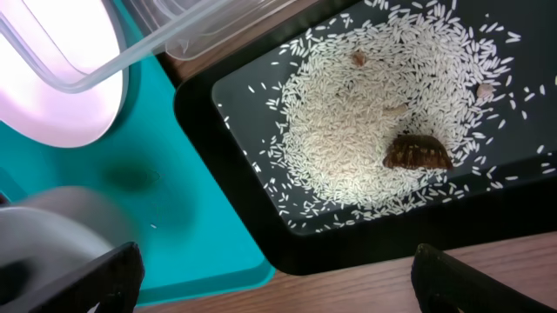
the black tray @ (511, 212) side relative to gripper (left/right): right
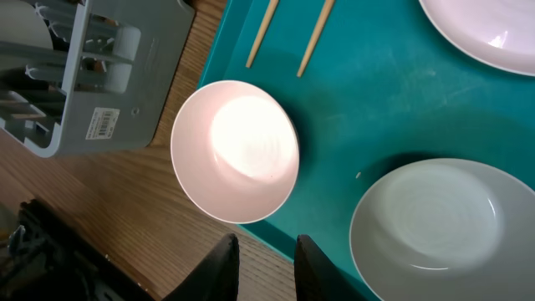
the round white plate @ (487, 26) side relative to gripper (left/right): right
